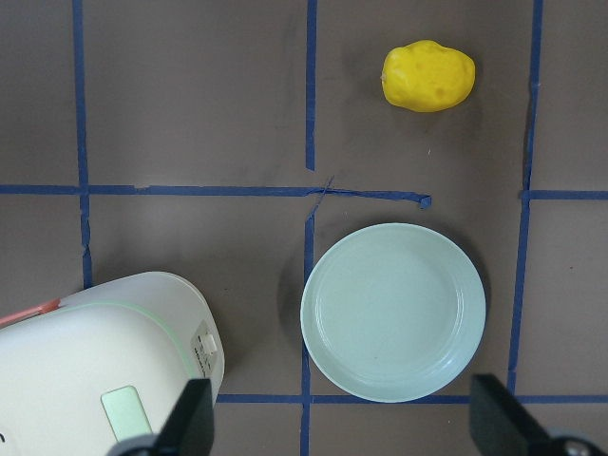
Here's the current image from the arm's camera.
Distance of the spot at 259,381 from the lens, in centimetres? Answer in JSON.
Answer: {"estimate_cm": 50.4}
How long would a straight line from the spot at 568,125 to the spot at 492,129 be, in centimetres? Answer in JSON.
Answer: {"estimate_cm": 8.2}
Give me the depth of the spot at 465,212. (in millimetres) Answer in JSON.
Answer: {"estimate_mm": 481}
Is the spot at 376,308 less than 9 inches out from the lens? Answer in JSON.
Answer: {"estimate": false}
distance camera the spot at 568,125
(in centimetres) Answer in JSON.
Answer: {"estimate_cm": 47.0}
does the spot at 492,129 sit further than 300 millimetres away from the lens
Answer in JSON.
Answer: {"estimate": true}
